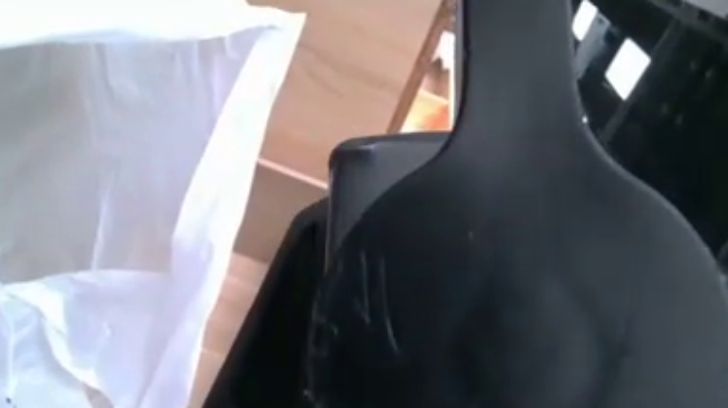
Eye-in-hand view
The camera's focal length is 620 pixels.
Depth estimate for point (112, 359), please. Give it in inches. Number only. 16.7
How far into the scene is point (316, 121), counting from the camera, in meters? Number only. 0.777
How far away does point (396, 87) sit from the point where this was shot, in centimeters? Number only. 75.3
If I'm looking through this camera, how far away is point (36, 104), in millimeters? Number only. 418
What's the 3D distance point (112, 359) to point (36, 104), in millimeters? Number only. 179
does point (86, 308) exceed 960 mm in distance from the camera no
